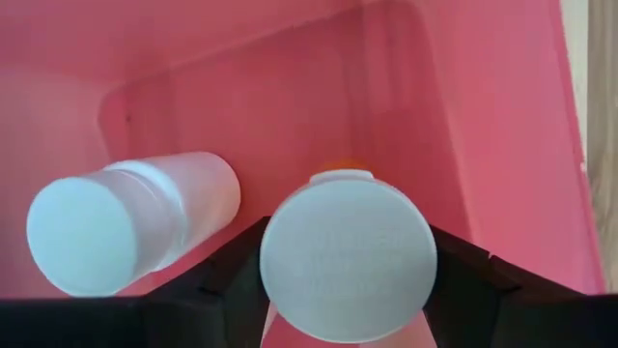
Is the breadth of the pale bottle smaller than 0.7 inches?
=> no
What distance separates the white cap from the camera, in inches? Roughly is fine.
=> 3 inches
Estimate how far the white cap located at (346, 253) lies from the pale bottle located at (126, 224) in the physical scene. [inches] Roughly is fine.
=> 2 inches
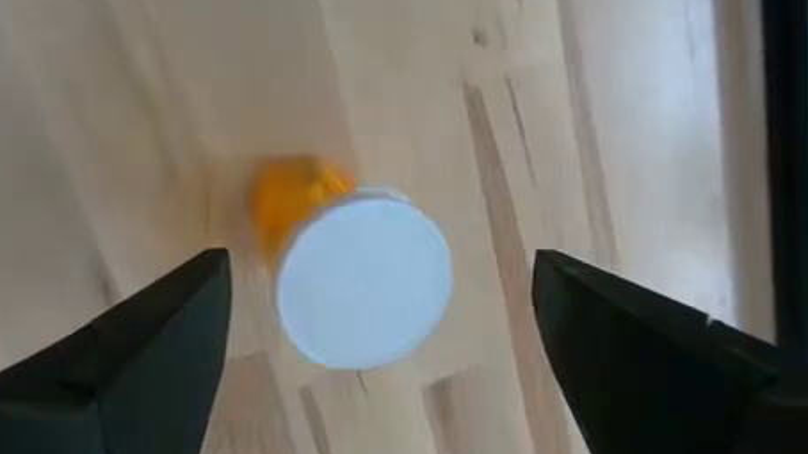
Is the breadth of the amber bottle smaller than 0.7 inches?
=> no
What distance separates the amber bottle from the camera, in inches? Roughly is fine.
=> 5 inches
